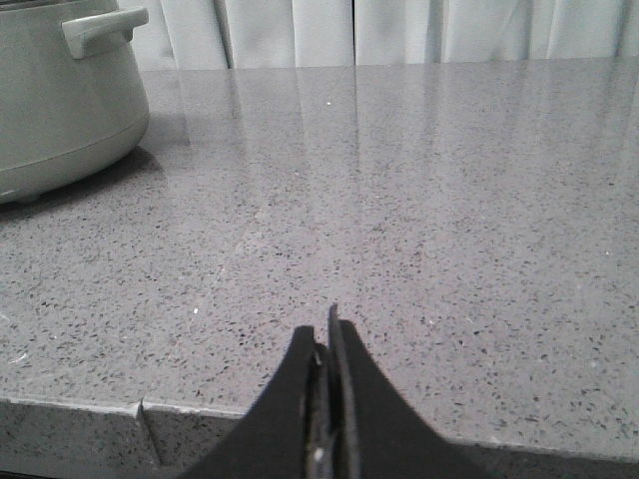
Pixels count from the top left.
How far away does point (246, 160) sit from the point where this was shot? Approximately 428 mm.
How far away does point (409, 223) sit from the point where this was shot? Approximately 312 mm.
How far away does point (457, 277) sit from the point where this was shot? Approximately 257 mm.
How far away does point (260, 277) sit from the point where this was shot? Approximately 270 mm.
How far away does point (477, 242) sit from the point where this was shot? Approximately 285 mm.
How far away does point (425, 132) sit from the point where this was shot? Approximately 460 mm.
